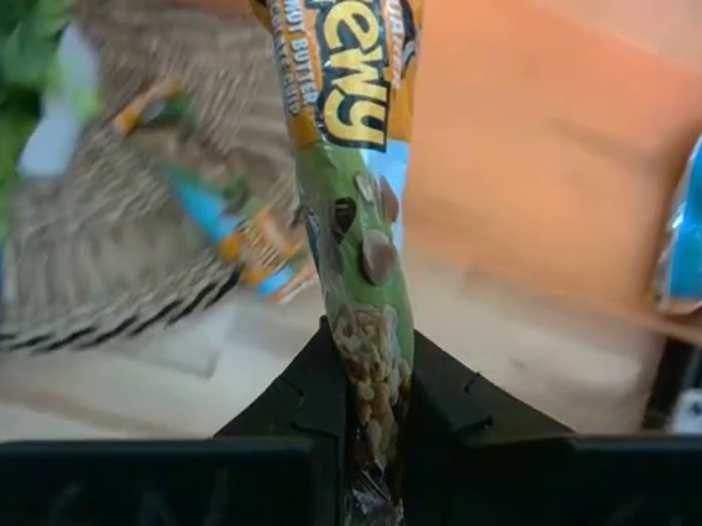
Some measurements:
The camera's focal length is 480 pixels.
(1) Need the camera-distance difference: pixel (2,196) minus the brownish-tan bar at (353,219). Give it in cm. Reply in plain English.
Solution: 8.3cm, approximately.
